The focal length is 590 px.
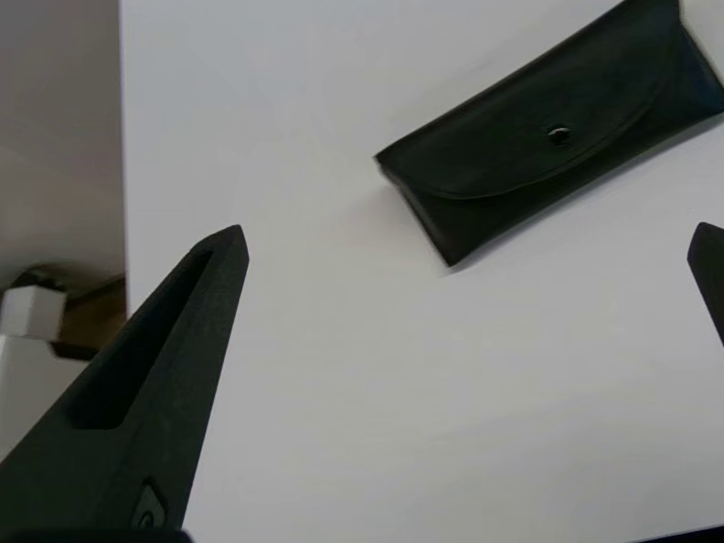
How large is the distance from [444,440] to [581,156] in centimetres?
15.4

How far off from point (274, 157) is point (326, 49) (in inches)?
3.23

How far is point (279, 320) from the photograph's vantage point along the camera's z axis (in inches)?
14.24

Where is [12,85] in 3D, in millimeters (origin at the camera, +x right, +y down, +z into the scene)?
(-424, -228, 770)

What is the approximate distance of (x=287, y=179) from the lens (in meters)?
0.387

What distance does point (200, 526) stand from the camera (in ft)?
1.151

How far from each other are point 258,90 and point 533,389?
279 mm

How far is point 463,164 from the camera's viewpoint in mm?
288

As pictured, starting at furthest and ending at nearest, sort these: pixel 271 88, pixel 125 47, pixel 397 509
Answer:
pixel 125 47 → pixel 271 88 → pixel 397 509

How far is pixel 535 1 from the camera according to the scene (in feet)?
1.099

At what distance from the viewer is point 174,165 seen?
44.1 cm

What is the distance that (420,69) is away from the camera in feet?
1.185

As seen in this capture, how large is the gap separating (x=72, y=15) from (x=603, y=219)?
25.34 inches

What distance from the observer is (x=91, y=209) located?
1.073 m

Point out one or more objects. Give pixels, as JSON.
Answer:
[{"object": "glasses case", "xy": [553, 123]}]

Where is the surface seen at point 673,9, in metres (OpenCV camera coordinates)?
(0.143, -0.121, 0.254)

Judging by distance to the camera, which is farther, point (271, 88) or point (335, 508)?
point (271, 88)

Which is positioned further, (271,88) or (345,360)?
(271,88)
